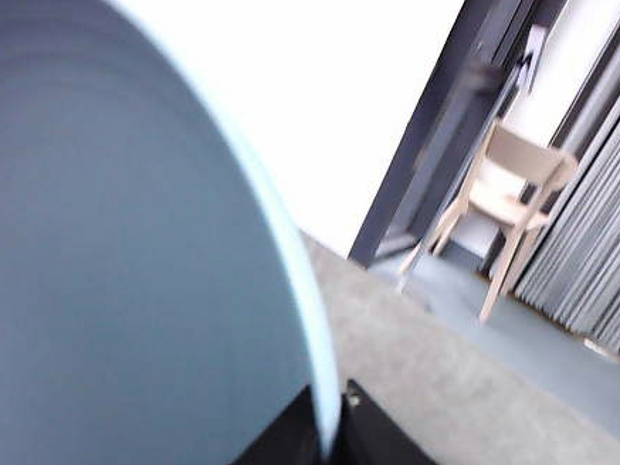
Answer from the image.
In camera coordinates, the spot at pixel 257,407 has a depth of 14.8cm.
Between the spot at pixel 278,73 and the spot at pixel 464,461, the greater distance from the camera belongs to the spot at pixel 278,73.
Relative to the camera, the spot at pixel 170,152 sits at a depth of 15.1cm.
